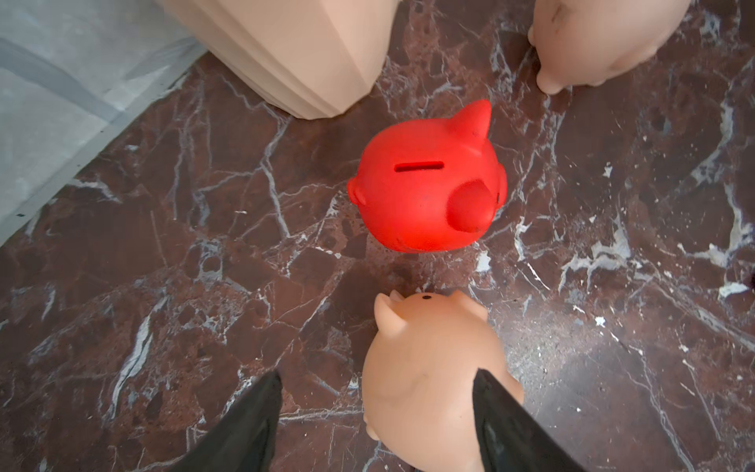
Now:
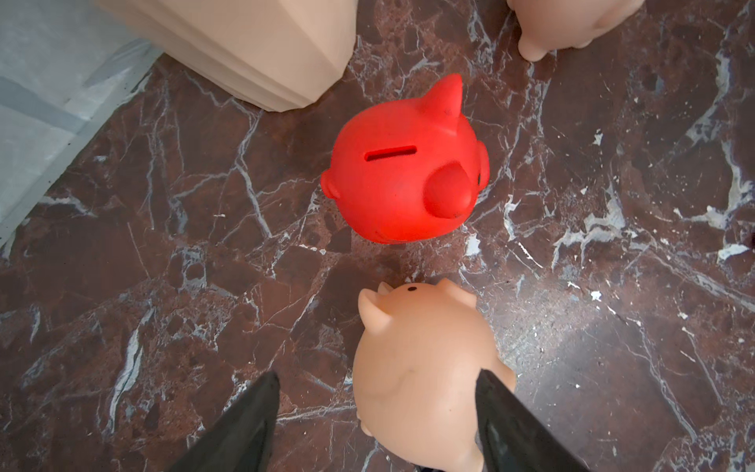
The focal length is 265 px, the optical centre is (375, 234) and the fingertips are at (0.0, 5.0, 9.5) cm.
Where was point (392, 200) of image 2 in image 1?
[417, 210]
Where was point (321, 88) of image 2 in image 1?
[349, 101]
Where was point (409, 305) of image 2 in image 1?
[424, 313]
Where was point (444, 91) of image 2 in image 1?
[473, 113]
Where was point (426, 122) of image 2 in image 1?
[454, 140]
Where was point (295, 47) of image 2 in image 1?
[334, 63]
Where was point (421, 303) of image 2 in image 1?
[435, 311]
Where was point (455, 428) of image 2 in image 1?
[463, 435]
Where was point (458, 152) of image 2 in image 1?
[482, 171]
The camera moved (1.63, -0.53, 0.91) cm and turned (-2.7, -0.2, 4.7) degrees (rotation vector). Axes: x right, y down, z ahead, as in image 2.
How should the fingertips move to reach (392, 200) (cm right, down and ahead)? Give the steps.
In image 1: (417, 210)
Lens distortion: small
With the camera's turn undone = (417, 210) rotated by (2.7, 0.2, -4.7) degrees = (416, 194)
Disparity in x = 416 - 392 = 24 px
Pixels from centre = 416 - 375 = 41 px
Depth = (focal length * move right - pixels from centre * move ahead) / disparity = (265 * 1.63 - 41 * 0.91) / 24 = (431.95 - 37.31) / 24 = 394.64 / 24 = 16.4 cm
Right of the camera = (x - centre x) * depth / focal length = (392 - 375) * 16.4 / 265 = 1.1 cm
Down from the camera = (y - centre y) * depth / focal length = (200 - 234) * 16.4 / 265 = -2.1 cm
From the fingertips = (right, down, depth) - fingertips = (1.1, -2.1, 16.4) - (0.0, 5.0, 9.5) = (1.1, -7.1, 6.9) cm
Would closing now pinch that exact spot? no
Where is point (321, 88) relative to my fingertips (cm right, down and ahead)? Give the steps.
In image 1: (349, 101)
Lens distortion: small, but non-square pixels can throw off triangulation
Estimated depth: about 25.3 cm
Right of the camera: about -5.2 cm
Down from the camera: about -13.1 cm
From the fingertips = (right, down, depth) - fingertips = (-5.2, -13.1, 25.3) - (0.0, 5.0, 9.5) = (-5.2, -18.1, 15.8) cm
Would closing now pinch that exact spot? no
